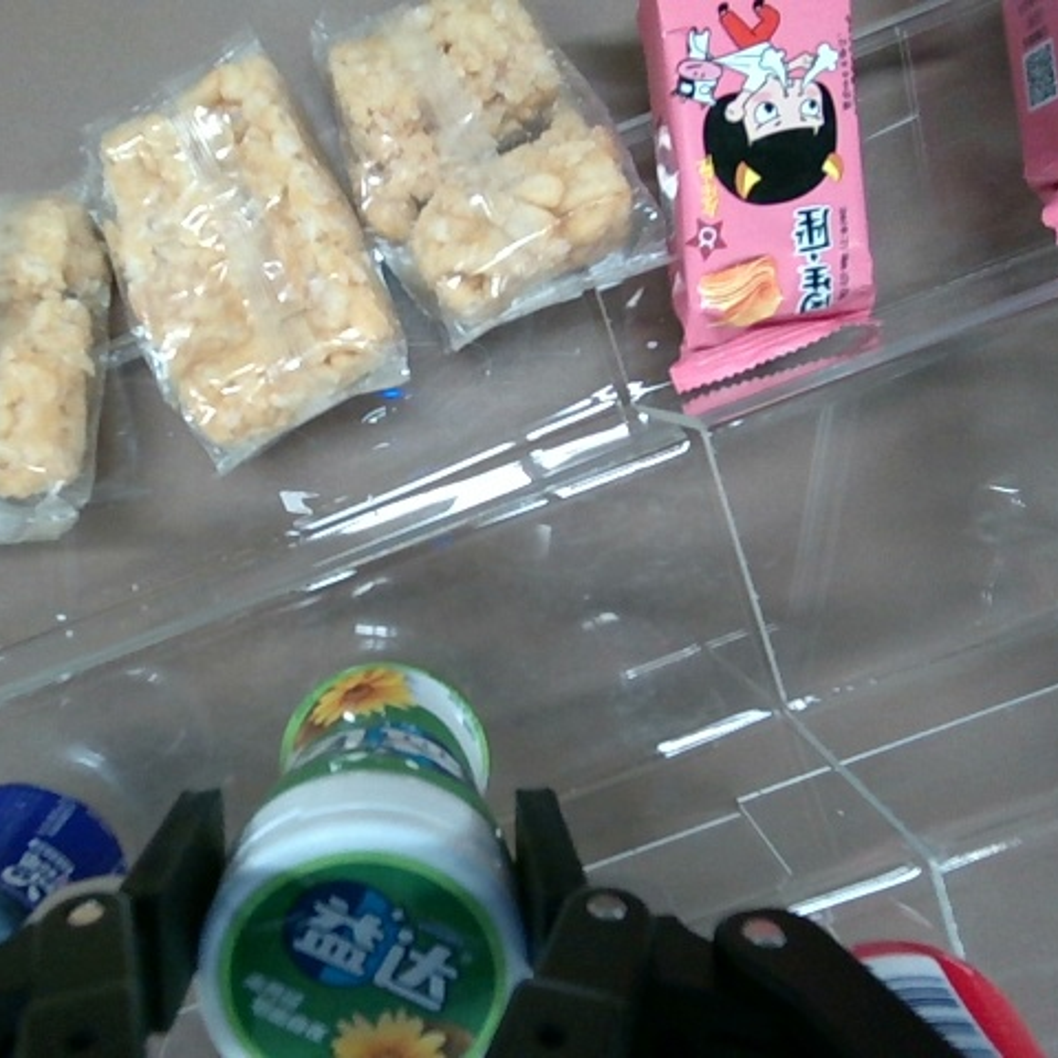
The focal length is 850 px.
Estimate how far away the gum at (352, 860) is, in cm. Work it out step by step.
Actual size ~ 4.4 cm
Endpoints: (230, 860), (508, 860)
Size in the image = 508 - 230 = 278 px
Depth = focal length * actual size / size in the image = 850 * 4.4 / 278 = 13.5 cm
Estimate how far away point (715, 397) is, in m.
0.239
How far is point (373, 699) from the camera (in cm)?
19.1
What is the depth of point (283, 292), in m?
0.238
